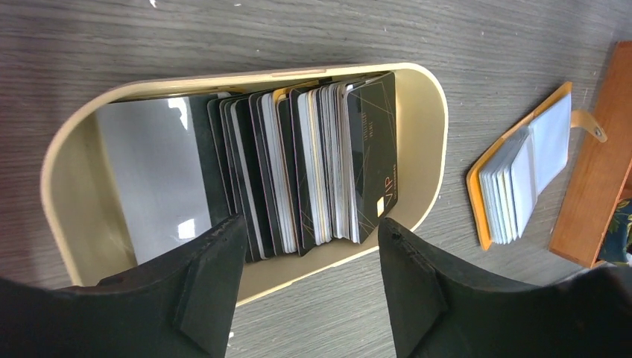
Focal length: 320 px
Moving forward 2.4 in along where it's aimed, does the hand stay short of the card holder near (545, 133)? (yes/no) Answer: yes
Figure out the distance from the fingertips to the beige tray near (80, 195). (in inches) Answer: Around 3.8 in, I'd say.
Sideways distance, fingertips to the card holder in inches? Answer: Probably 8.9 in to the right.
